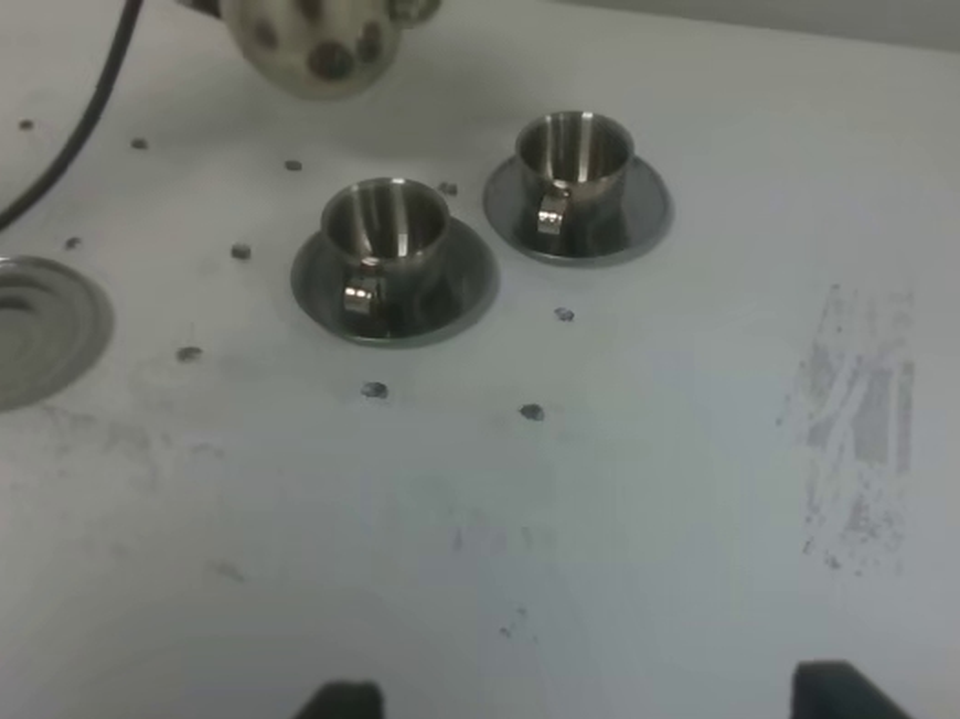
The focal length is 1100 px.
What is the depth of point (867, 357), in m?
0.496
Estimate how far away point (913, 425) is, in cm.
46.9
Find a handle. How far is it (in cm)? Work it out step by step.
Position in the image: (549, 220)
Endpoints: (546, 233), (558, 189)
Size in pixels = sqrt((558 - 546)^2 + (233 - 189)^2) = 46 px
Physical size ≈ 2.2 cm
Depth = focal length * physical size / size in pixels = 1100 * 2.2 / 46 = 52.6 cm
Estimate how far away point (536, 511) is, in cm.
43.9
